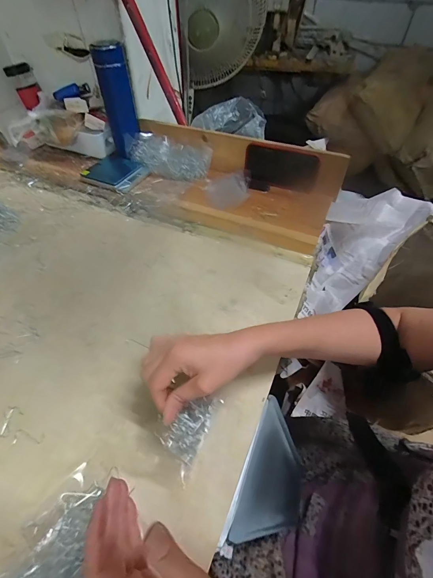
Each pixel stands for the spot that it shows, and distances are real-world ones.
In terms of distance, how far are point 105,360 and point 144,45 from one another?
0.582 metres

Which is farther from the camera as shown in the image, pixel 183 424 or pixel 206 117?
pixel 206 117

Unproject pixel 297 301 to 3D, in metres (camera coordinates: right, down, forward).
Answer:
(0.123, 0.018, 0.449)

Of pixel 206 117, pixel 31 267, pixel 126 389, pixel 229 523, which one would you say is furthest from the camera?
pixel 206 117

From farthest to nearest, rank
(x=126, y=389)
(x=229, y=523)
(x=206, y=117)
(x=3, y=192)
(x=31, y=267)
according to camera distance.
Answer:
(x=206, y=117)
(x=3, y=192)
(x=31, y=267)
(x=126, y=389)
(x=229, y=523)

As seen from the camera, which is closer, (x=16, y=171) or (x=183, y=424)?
(x=183, y=424)

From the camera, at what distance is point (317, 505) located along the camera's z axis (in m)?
0.421

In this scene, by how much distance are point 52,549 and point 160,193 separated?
571mm

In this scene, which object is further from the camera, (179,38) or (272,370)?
(179,38)

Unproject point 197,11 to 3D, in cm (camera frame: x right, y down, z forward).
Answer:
(-4.9, -71.0, 75.7)

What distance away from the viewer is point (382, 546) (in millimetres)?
314

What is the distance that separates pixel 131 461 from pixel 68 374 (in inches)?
5.34

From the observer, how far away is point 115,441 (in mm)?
319

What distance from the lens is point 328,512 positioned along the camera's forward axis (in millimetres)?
406

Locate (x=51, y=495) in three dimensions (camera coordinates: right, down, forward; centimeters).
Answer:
(-16.0, 20.0, 28.7)

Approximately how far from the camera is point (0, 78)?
0.669 metres

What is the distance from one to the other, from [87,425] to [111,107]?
2.031ft

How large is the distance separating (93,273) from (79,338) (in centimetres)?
12.3

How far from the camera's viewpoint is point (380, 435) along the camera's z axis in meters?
0.471

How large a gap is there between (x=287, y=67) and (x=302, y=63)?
0.378 feet

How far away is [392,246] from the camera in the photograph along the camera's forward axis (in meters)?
0.707

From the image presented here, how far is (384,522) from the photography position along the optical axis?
0.326 metres

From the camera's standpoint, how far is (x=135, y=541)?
23.9 cm
